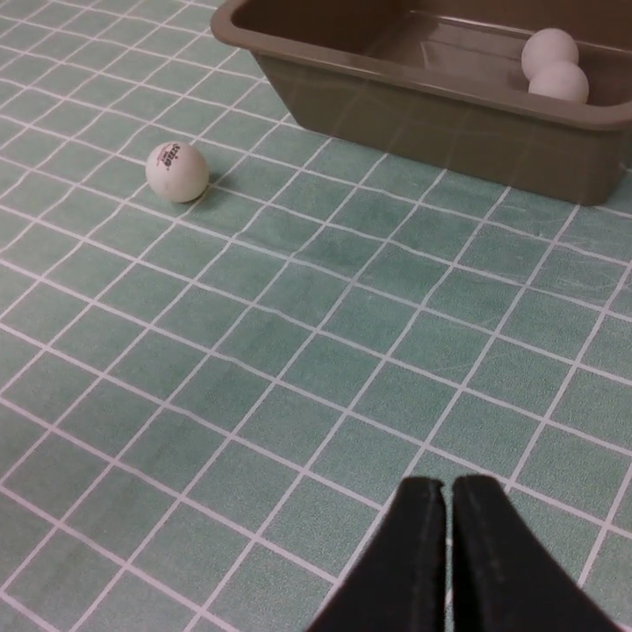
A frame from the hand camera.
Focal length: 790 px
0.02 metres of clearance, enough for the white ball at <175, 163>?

no

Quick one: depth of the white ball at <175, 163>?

approximately 0.543 metres

